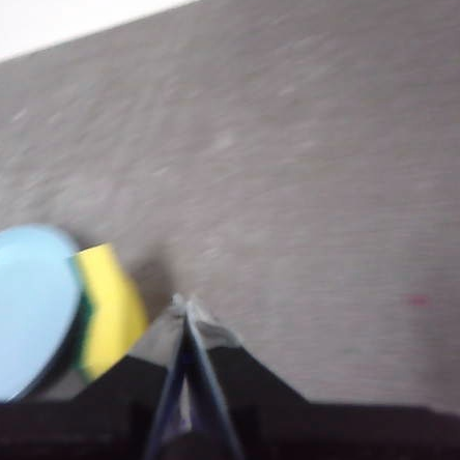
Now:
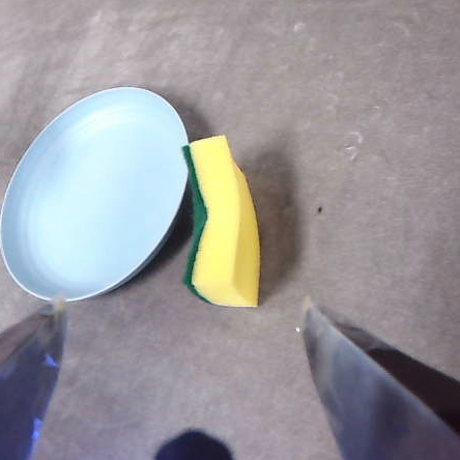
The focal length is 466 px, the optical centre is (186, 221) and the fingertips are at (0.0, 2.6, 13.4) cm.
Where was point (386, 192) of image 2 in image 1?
[242, 278]
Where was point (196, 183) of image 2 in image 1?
[85, 288]
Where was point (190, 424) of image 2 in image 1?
out of view
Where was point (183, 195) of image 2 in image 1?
[74, 311]
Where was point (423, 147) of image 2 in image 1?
[263, 242]
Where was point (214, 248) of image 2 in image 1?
[104, 331]
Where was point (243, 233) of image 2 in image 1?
[131, 317]
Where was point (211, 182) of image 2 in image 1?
[98, 281]
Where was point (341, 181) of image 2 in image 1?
[207, 276]
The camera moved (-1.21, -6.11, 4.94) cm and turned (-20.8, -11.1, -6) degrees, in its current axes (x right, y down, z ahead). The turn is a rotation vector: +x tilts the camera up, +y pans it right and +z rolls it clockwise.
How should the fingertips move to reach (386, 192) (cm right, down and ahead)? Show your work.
Match in image 1: (242, 278)
Lens distortion: small
Corrected for the turn = (242, 278) rotated by (20.8, 11.1, 6) degrees = (342, 116)
Shift in y = 116 - 192 = -76 px
Pixels from centre = 116 - 221 = -105 px
Depth = (focal length * move down - pixels from centre * move ahead) / shift = (466 * (-6.11) - (-105) * 4.94) / (-76) = (-2847.26 - (-518.7)) / (-76) = -2328.56 / (-76) = 30.6 cm
Right of the camera = (x - centre x) * depth / focal length = (386 - 186) * 30.6 / 466 = 13.1 cm
Down from the camera = (y - centre y) * depth / focal length = (192 - 221) * 30.6 / 466 = -1.9 cm
Offset = (right, down, depth) - fingertips = (13.1, -1.9, 30.6) - (0.0, 2.6, 13.4) = (13.1, -4.5, 17.2) cm
Would the fingertips close on that exact spot? no
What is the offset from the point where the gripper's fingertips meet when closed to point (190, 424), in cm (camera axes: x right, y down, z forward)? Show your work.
Match in image 1: out of view, so can't triangulate
Estimated depth: about 30.9 cm
Right of the camera = (x - centre x) * depth / focal length = (190 - 186) * 30.9 / 466 = 0.3 cm
Down from the camera = (y - centre y) * depth / focal length = (424 - 221) * 30.9 / 466 = 13.5 cm
Offset = (right, down, depth) - fingertips = (0.3, 13.5, 30.9) - (0.0, 2.6, 13.4) = (0.3, 10.9, 17.5) cm
Would the fingertips close on that exact spot? no
